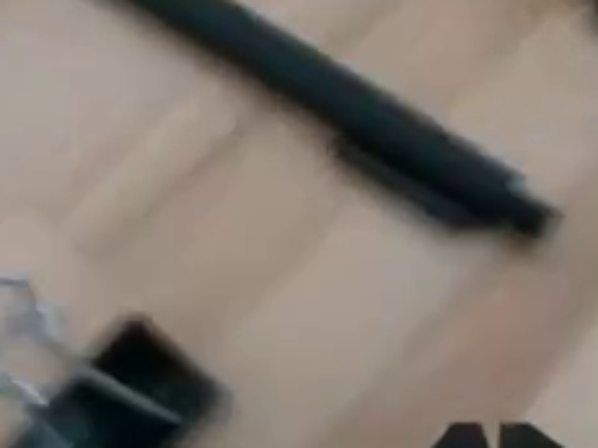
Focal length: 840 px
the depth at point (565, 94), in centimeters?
Point (565, 94) is at a depth of 14.6 centimeters.
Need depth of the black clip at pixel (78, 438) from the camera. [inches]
In camera coordinates, the black clip at pixel (78, 438) has a depth of 5.0 inches.
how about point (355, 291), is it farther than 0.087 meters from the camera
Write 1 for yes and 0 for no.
1
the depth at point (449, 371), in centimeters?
Along the camera's viewing axis, point (449, 371) is 12.6 centimeters out.
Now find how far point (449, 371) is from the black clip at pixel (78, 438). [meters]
The direct distance between the black clip at pixel (78, 438) and point (449, 371) works out to 0.056 meters.
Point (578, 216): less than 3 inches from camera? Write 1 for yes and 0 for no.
0
